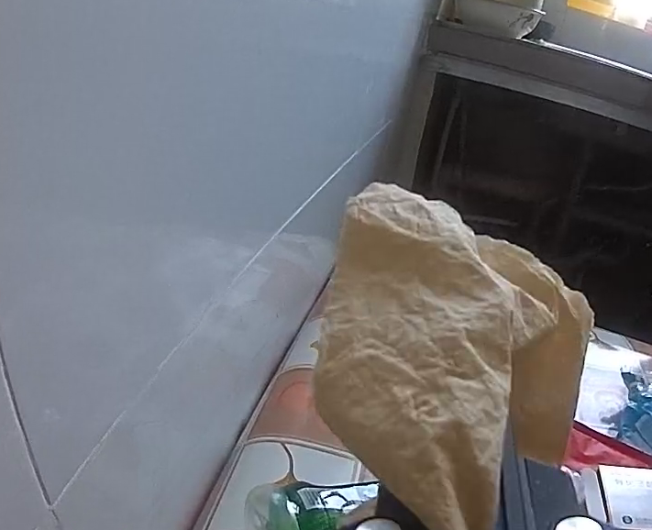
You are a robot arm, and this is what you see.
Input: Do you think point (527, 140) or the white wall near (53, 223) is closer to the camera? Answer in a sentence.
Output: Pretty sure it's the white wall near (53, 223).
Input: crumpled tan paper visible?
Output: Yes
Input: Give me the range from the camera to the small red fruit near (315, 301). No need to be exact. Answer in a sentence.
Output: I can't answer that: there isn't a small red fruit in the photo.
